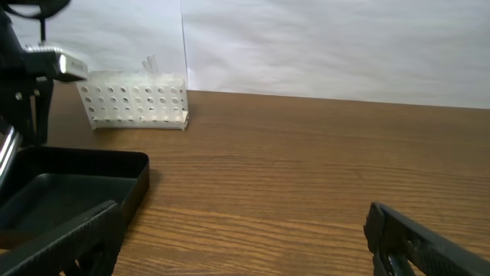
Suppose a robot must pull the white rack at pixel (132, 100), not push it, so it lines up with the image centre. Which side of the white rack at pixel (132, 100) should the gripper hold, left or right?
Right
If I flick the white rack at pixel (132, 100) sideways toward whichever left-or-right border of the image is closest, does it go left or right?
Left
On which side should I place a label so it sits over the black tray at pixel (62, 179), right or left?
Left
